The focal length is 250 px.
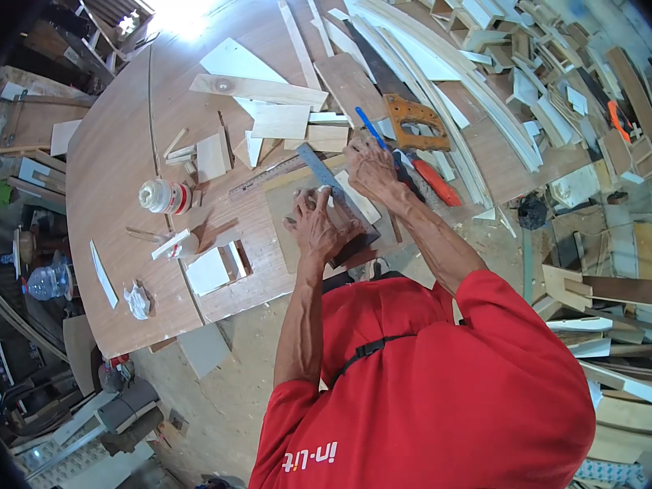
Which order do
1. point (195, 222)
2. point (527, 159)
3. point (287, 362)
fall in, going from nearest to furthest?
point (287, 362)
point (527, 159)
point (195, 222)

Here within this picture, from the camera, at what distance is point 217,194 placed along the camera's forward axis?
0.573 metres

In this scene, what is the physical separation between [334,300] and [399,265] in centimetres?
76.8

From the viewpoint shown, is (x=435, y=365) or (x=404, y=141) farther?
(x=404, y=141)

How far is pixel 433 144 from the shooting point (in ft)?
1.426

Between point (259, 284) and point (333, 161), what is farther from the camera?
point (259, 284)

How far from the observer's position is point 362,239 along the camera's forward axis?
19.52 inches

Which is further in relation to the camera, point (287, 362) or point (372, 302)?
point (372, 302)

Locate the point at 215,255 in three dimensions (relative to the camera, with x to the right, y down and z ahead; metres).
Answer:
(-0.247, 0.023, 0.521)

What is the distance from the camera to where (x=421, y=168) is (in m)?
0.477

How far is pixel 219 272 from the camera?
0.522 metres

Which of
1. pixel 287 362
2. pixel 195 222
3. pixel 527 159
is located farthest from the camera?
pixel 195 222

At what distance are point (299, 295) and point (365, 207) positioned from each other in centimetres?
22.2

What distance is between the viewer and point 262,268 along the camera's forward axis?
0.559 meters

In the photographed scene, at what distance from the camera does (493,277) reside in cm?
28.1

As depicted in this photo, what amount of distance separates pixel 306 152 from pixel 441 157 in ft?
0.944

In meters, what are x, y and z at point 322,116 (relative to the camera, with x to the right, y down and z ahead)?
(-0.010, -0.281, 0.499)

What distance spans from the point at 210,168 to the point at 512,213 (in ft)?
4.836

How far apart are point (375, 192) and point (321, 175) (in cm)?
14.8

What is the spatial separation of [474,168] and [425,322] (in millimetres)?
340

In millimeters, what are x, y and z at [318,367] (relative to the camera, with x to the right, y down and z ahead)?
(-14, 194, 363)

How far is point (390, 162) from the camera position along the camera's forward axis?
416 mm

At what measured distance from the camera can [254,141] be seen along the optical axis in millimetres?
536
